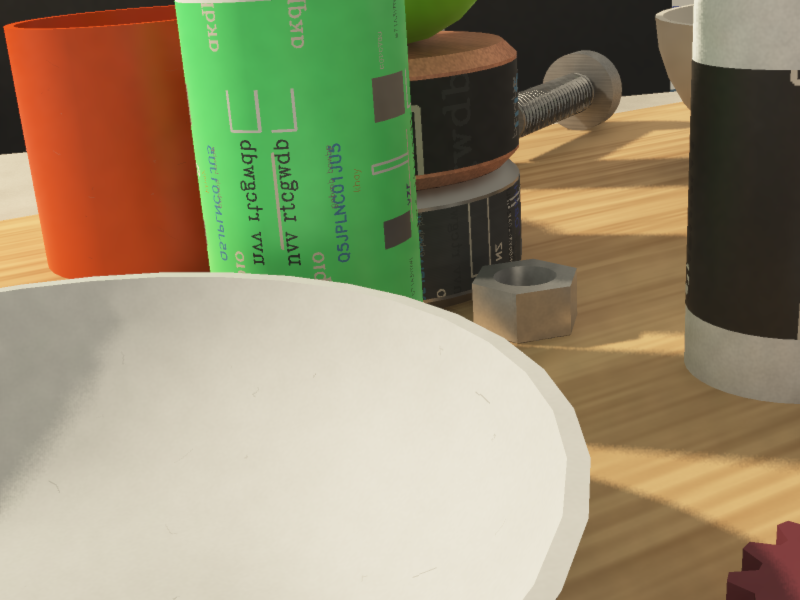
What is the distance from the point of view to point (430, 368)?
0.186 m

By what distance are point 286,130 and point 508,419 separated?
0.279 ft

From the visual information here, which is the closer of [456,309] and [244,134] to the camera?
[244,134]

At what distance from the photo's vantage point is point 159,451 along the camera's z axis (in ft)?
0.675

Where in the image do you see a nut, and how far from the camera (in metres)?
[526,303], 0.268 metres

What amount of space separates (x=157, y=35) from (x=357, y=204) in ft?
0.419

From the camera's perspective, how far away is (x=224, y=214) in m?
0.229

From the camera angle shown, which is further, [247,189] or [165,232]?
[165,232]

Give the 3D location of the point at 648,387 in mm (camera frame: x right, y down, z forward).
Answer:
(57, 20, 242)

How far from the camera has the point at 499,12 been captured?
2.520ft

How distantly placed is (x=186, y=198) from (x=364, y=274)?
12.4 centimetres

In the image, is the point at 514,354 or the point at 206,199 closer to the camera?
the point at 514,354

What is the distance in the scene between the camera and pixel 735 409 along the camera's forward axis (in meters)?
0.229

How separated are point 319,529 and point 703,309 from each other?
0.348ft

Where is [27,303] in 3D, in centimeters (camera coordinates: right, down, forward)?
(-7.7, 0.1, 21.8)

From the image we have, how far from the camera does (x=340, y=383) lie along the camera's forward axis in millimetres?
200

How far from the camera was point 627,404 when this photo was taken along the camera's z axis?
0.234 metres

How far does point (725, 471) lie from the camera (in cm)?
20.4
